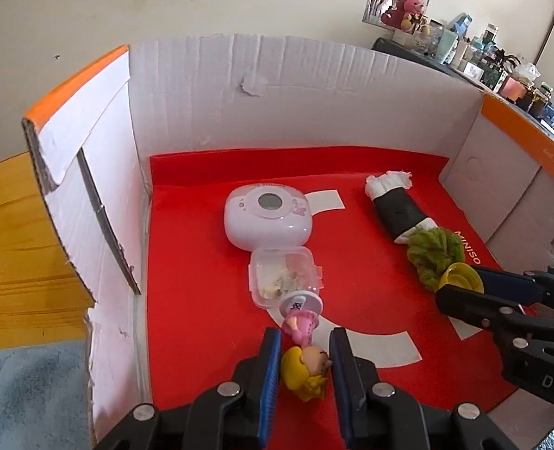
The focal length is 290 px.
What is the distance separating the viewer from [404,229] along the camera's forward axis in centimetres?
17.6

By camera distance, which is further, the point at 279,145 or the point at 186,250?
the point at 279,145

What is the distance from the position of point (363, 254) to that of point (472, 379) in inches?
4.11

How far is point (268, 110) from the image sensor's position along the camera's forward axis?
0.18 meters

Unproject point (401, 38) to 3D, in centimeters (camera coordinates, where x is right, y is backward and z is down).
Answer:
(50.2, -95.7, -83.8)

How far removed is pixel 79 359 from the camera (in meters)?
0.11

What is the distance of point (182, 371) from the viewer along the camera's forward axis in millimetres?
112

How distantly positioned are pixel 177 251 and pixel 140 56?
11.9 cm

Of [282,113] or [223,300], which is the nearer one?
[223,300]

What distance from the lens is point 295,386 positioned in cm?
9.9

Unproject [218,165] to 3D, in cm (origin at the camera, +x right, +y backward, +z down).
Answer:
(-4.1, -19.4, -4.2)

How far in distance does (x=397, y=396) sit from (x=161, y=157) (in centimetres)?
18.5

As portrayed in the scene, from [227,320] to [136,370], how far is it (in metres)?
0.05

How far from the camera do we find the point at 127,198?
137 millimetres

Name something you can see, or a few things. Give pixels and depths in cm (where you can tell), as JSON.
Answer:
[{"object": "clear case", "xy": [285, 278]}, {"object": "lilac gadget", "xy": [268, 215], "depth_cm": 15.5}, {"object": "white box", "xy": [258, 82], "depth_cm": 16.5}, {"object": "small doll", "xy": [306, 371], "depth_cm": 10.0}, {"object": "red mat", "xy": [212, 313], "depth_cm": 13.5}]

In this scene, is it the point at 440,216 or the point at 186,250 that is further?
the point at 440,216

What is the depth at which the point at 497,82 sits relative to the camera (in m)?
0.87

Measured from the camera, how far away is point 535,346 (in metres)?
0.07
